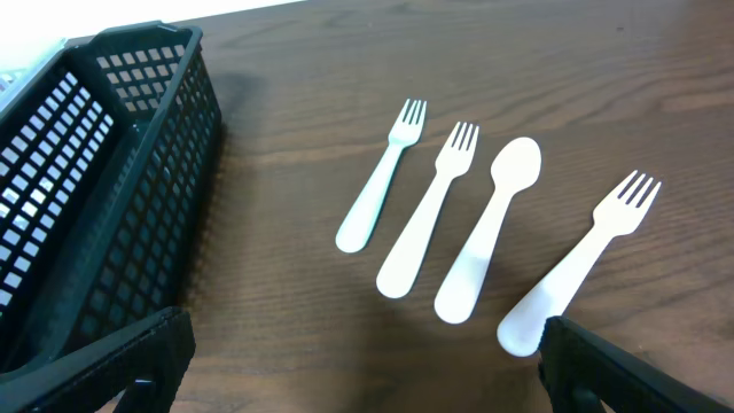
Would swinging the camera left bring the white plastic fork at (621, 212) closer to the middle of the image?
[A] no
[B] yes
[A]
Turned upside down, would this picture show the white plastic fork at (621, 212) on the gripper's left?
[A] no
[B] yes
[B]
If this photo were printed on thin paper and viewed from the front, which side would the black container at (110, 124) be on, right or left?
[A] left
[B] right
[A]
From the viewpoint of someone looking out from the camera, is the black container at (110, 124) on their left or right?
[A] left
[B] right
[A]
